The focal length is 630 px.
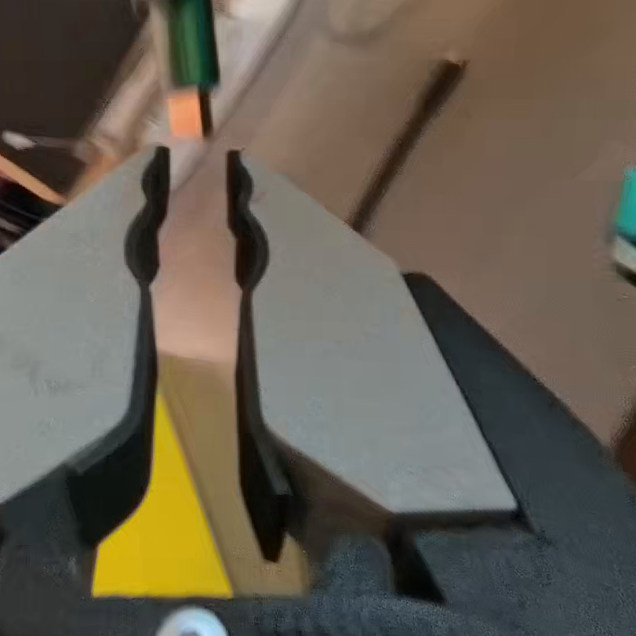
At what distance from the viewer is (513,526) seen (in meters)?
0.07

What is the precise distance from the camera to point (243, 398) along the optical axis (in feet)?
0.26

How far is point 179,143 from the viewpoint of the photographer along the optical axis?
0.60 metres

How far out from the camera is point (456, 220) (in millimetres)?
295

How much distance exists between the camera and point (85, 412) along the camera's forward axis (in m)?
0.07

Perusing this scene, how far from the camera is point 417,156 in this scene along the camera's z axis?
1.081 ft

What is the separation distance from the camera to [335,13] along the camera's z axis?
0.47 meters
